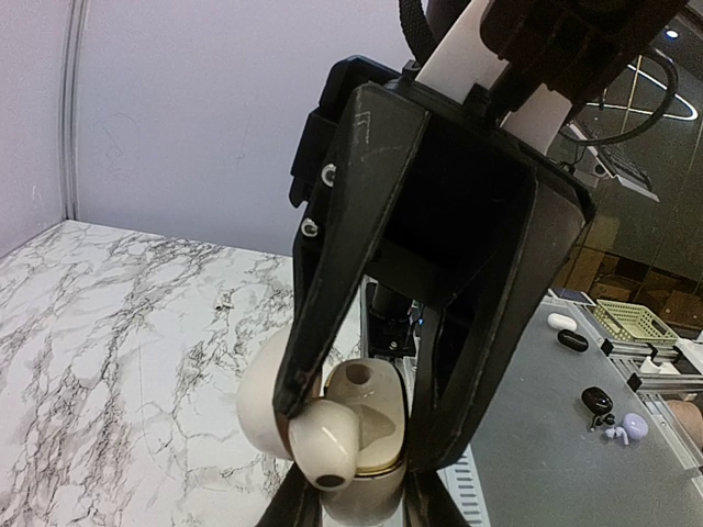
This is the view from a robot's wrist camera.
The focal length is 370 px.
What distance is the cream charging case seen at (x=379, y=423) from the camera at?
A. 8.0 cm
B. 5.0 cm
A. 8.0 cm
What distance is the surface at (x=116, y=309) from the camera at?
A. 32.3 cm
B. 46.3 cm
B. 46.3 cm
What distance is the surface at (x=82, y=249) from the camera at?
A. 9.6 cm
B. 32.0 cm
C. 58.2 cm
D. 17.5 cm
C. 58.2 cm
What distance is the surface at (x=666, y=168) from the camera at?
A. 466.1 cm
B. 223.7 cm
B. 223.7 cm
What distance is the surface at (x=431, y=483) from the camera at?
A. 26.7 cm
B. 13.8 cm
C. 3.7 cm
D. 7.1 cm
D. 7.1 cm
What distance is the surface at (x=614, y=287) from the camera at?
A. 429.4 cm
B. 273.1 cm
B. 273.1 cm
